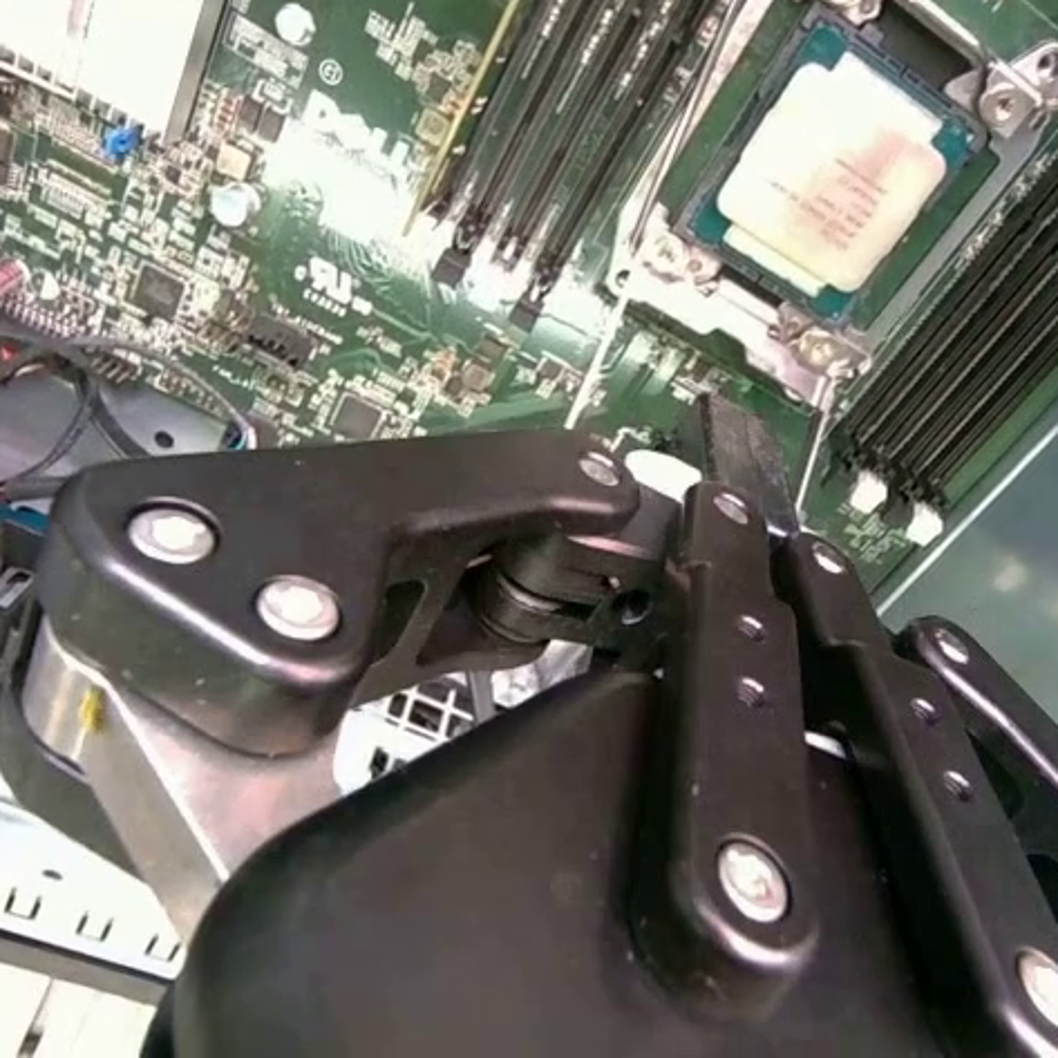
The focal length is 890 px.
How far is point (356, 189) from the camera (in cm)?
21.5
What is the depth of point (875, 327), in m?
0.232
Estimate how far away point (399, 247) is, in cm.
22.3
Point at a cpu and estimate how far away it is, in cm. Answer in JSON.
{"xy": [833, 182], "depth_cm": 20.6}
